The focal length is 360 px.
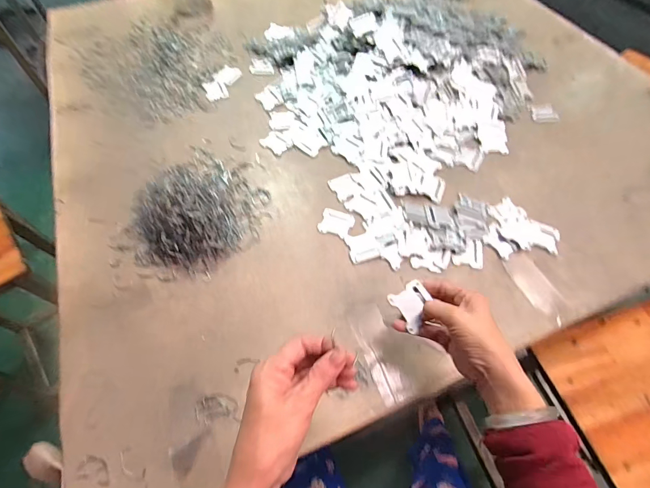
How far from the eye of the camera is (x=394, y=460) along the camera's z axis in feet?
3.344

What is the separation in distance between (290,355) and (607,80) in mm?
933

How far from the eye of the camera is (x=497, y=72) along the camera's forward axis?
74.3 centimetres

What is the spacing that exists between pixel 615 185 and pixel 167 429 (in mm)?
787

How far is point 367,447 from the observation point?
3.458 ft

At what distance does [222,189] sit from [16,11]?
1.906 m

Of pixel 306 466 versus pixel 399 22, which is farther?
pixel 399 22

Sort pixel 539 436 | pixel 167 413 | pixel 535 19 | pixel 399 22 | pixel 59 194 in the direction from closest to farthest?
pixel 539 436 → pixel 167 413 → pixel 59 194 → pixel 399 22 → pixel 535 19

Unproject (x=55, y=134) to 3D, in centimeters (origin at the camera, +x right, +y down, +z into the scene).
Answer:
(-52.4, -21.3, 69.2)

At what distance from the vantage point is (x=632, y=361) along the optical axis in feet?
1.997

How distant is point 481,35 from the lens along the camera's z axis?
780mm

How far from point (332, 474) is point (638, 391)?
0.528m

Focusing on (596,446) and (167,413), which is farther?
(596,446)

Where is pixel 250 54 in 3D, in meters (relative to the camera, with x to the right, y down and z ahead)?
(-0.174, -0.440, 0.827)

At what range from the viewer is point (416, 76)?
0.686 metres

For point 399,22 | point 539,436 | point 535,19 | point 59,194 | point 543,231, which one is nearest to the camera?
point 539,436

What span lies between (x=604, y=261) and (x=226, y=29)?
0.942m

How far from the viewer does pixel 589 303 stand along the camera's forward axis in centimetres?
49.4

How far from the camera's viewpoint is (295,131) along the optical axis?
0.688 meters

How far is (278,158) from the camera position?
2.155 feet

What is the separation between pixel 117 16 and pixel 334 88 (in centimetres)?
65.1

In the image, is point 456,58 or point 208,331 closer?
point 208,331

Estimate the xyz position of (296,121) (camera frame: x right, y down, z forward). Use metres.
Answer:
(-0.056, -0.242, 0.702)
